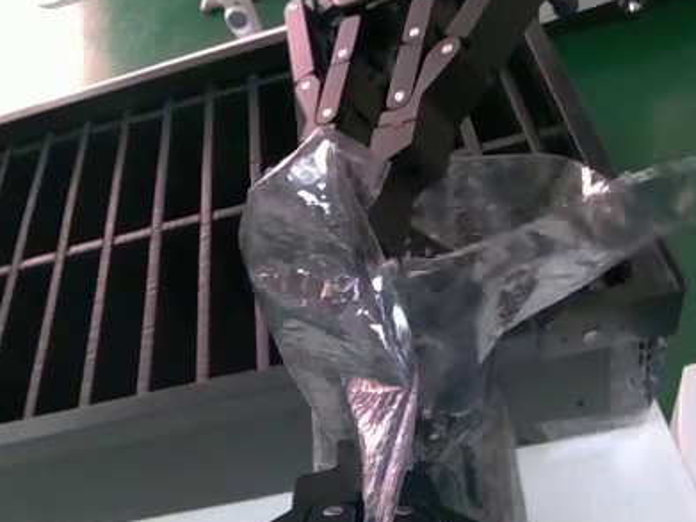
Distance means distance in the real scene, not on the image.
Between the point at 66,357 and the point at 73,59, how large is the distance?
2.227 meters

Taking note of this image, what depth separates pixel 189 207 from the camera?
0.538 metres

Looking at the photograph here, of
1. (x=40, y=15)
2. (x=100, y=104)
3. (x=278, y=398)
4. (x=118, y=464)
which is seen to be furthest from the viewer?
(x=40, y=15)

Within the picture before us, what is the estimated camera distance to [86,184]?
574mm

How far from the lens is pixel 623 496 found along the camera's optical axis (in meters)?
0.457

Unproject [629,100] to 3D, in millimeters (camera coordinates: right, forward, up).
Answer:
(655, 1638, 375)

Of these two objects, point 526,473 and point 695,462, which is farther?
point 695,462

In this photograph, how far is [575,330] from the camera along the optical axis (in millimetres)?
368

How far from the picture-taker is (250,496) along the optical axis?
1.644 ft

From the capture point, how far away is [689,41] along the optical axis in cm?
171.3

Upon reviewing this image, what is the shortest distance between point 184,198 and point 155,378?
15.7 cm

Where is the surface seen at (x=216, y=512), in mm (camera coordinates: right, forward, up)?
(-95, 509, -179)

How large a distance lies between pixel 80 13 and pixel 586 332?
270.3cm

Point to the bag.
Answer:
[358, 312]

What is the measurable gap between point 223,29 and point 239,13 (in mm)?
1157

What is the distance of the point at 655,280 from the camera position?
1.175ft

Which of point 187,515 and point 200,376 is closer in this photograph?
point 200,376

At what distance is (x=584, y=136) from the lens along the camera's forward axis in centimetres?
43.6
